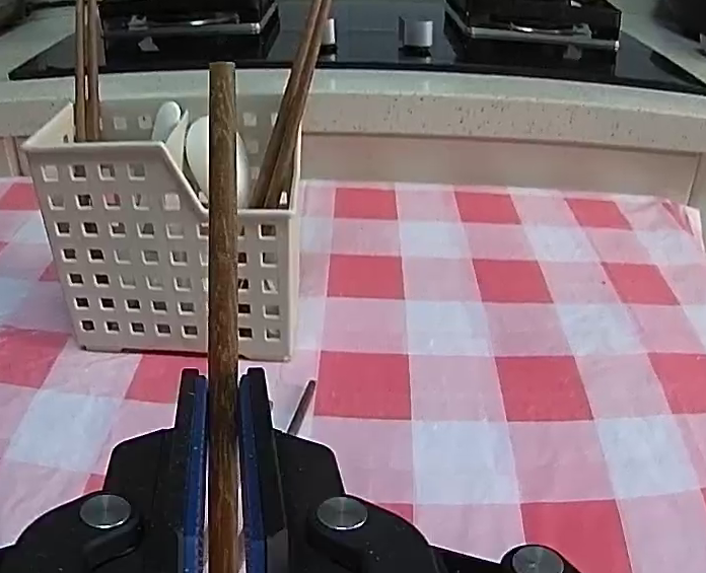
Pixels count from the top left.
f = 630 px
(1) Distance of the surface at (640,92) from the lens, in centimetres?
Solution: It's 58.4 cm away.
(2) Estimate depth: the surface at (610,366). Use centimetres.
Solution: Around 39.1 cm.
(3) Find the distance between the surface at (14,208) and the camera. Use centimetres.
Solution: The surface at (14,208) sits about 54.0 cm away.
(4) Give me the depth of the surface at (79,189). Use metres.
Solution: Its depth is about 0.312 m.
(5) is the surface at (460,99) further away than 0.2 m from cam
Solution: yep
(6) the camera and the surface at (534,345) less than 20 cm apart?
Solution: nope
